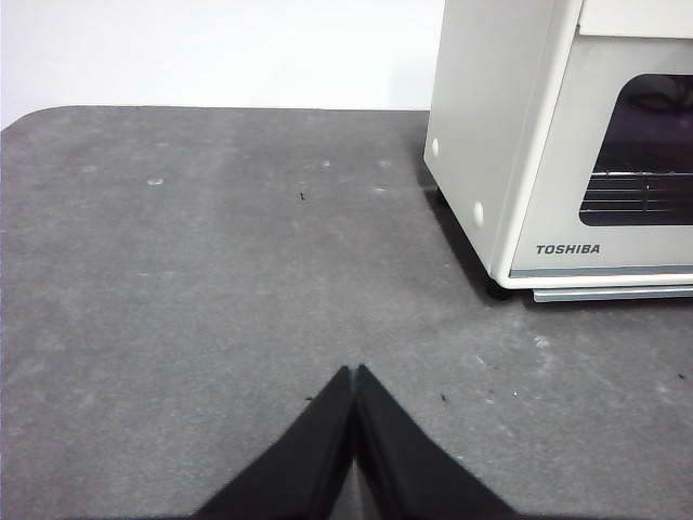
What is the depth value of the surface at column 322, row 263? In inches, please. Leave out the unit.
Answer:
14.8
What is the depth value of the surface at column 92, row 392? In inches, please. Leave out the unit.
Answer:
10.3
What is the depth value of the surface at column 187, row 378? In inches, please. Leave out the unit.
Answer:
10.8
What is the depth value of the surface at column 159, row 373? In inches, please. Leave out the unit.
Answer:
10.9
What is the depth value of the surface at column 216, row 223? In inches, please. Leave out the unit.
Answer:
16.5
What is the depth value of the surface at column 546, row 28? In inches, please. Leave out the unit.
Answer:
9.4
